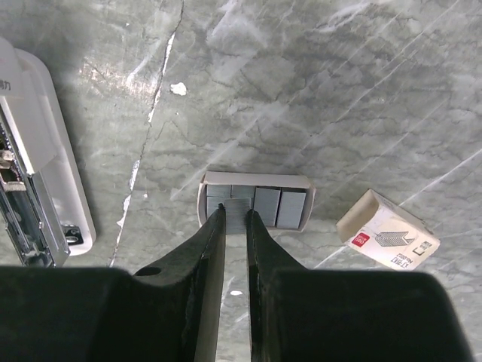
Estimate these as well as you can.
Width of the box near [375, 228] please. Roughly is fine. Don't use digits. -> Three centimetres.
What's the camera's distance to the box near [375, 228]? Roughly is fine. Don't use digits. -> Seventeen centimetres.
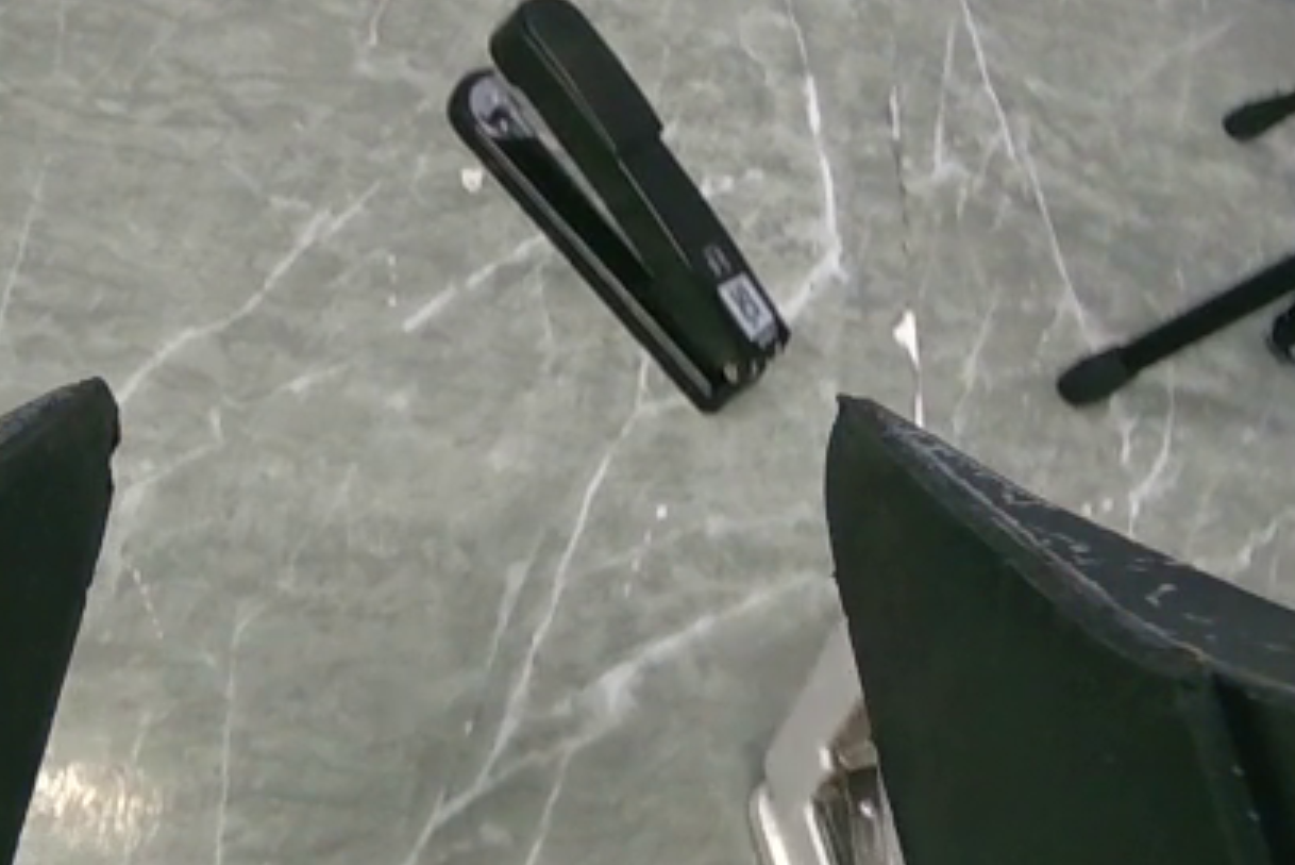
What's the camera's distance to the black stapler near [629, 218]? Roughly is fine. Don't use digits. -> Forty-two centimetres.
